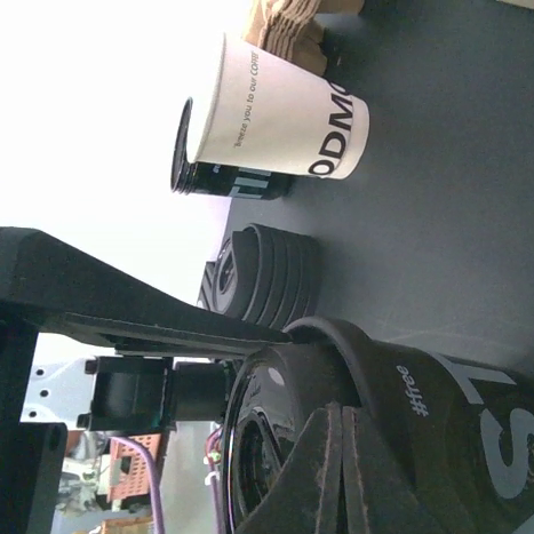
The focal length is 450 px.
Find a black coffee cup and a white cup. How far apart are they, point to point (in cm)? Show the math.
Black coffee cup: at (471, 446), depth ≈ 11.4 cm
White cup: at (283, 121), depth ≈ 28.3 cm
Difference across the image ≈ 15.6 cm
Depth difference = 28.3 − 11.4 = 16.9 cm
Distance = √(difference across the image² + depth difference²) = √(15.6² + 16.9²) = 23.0 cm
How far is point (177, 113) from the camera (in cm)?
66.5
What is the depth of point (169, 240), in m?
0.729
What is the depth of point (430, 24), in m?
0.265
